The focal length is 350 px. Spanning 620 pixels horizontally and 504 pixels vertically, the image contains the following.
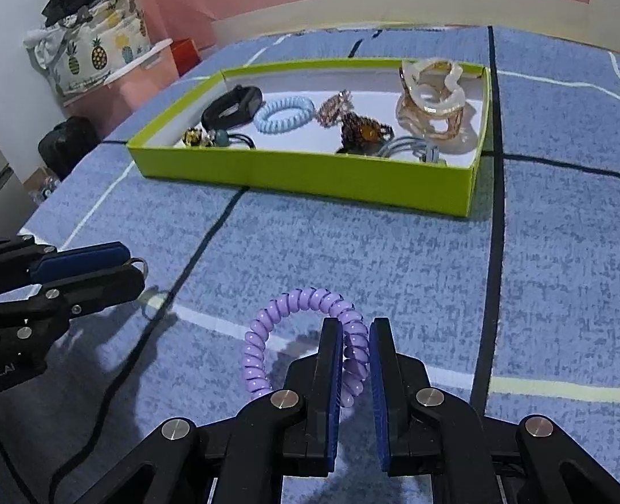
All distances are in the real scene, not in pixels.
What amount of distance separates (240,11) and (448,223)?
5.681 feet

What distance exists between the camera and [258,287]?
0.178 m

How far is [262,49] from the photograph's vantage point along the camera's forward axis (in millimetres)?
472

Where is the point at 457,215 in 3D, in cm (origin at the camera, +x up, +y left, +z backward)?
(1.9, -7.8, -17.6)

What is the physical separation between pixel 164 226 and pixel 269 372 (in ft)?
0.456

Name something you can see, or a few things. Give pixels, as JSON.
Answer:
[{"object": "purple coil", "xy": [297, 320]}]

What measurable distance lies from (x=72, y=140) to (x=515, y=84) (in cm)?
157.5

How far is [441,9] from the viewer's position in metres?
1.052

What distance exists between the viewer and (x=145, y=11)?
1.465 meters

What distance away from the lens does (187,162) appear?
243mm

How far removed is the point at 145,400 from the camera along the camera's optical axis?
0.148 m

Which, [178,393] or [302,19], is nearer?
[178,393]

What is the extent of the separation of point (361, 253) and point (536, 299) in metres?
0.089

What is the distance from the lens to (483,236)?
165mm

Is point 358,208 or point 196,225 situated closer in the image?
point 358,208

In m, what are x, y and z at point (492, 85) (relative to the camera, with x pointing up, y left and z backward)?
(0.154, -0.164, -0.267)

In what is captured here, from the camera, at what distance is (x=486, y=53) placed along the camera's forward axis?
30.8 cm

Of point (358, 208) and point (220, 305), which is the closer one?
point (220, 305)
